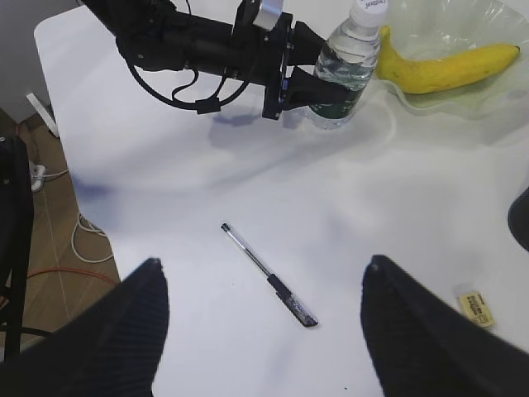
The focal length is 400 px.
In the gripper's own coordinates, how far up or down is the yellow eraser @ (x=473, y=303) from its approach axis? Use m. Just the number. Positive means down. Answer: 0.201
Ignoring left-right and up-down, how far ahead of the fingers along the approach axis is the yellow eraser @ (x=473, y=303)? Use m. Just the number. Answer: 0.210
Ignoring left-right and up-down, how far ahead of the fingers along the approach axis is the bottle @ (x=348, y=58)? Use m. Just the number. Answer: 0.319
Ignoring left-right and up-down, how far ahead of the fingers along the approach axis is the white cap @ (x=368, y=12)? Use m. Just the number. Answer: 0.295
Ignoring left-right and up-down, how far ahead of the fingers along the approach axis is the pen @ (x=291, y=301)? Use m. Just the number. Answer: 0.235
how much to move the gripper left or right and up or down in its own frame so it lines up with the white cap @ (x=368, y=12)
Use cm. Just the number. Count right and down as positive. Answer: (10.1, -6.0)
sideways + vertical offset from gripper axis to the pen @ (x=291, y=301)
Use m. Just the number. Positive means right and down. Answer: (0.034, 0.216)
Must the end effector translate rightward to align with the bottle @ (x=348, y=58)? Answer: yes
